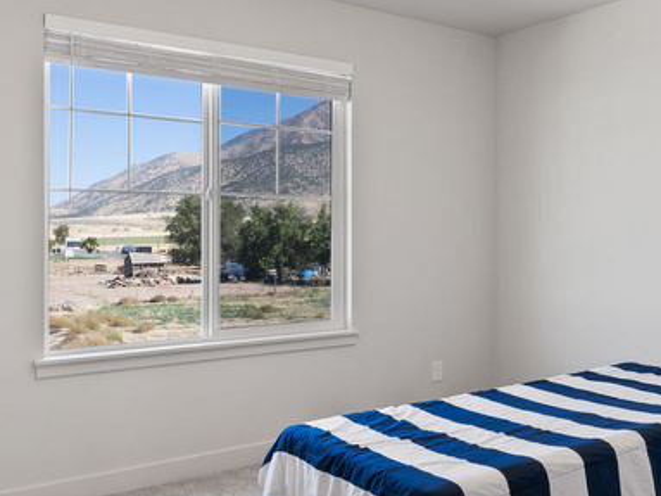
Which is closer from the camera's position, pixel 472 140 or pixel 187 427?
pixel 187 427

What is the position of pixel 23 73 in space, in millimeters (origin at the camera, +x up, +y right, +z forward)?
(752, -1262, 3835)

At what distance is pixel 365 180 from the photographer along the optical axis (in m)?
4.67

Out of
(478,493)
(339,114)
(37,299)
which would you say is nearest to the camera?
(478,493)

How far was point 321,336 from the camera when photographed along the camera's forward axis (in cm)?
455

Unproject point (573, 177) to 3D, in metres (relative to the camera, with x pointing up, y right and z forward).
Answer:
(0.42, 1.43, 4.51)

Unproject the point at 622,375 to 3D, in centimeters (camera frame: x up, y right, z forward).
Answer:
(-63, 143, 373)

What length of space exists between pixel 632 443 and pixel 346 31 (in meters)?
2.87

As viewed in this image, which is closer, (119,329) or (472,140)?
(119,329)

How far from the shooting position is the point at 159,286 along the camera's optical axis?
4.23 meters

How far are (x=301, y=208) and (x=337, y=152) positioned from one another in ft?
1.25

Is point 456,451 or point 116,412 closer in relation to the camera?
point 456,451

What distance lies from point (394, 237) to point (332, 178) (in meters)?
0.50

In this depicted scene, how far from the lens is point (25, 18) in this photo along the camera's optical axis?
12.6 feet

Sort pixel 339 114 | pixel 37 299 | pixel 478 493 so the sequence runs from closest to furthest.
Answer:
pixel 478 493, pixel 37 299, pixel 339 114

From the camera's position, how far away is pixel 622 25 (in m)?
4.18

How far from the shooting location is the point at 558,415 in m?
3.06

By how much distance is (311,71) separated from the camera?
4496 mm

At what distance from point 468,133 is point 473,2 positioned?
0.90 meters

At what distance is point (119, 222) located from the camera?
13.6ft

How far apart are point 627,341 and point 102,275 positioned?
268cm

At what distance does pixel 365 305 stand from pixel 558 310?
3.76 feet

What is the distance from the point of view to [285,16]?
443cm
